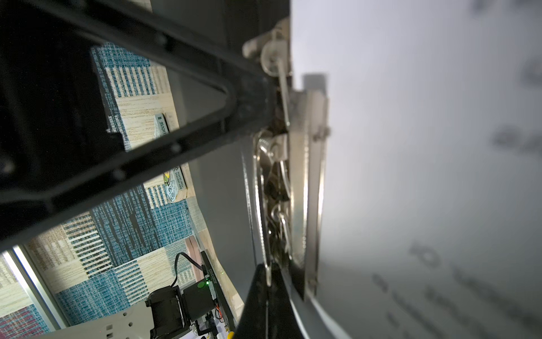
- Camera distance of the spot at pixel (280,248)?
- About 92 mm from the camera.
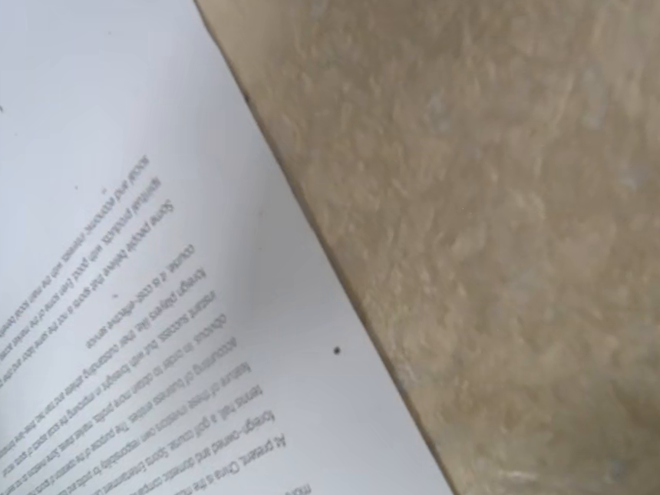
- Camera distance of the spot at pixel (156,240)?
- About 143 mm from the camera.
